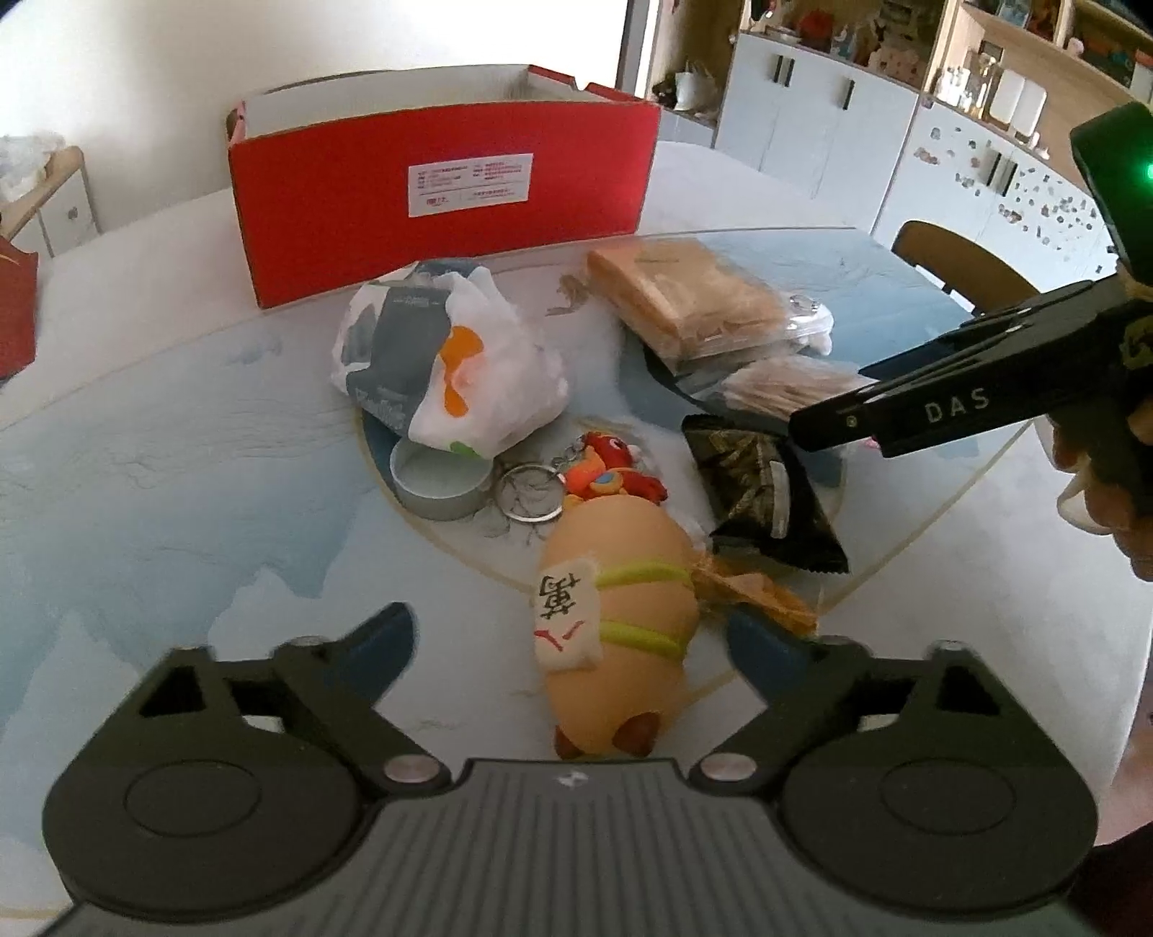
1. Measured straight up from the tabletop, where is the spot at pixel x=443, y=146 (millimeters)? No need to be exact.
83 millimetres
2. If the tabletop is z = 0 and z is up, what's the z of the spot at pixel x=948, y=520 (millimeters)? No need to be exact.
0 millimetres
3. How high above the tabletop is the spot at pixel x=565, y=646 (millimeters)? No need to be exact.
41 millimetres
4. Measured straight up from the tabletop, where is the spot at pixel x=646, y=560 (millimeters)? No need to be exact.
48 millimetres
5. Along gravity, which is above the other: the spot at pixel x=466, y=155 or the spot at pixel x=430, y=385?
The spot at pixel x=466, y=155
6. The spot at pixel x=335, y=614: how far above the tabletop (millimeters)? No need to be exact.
0 millimetres
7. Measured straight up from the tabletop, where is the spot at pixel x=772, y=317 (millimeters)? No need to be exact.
28 millimetres
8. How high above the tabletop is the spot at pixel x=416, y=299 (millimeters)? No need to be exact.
53 millimetres
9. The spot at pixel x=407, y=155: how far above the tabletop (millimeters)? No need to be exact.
80 millimetres
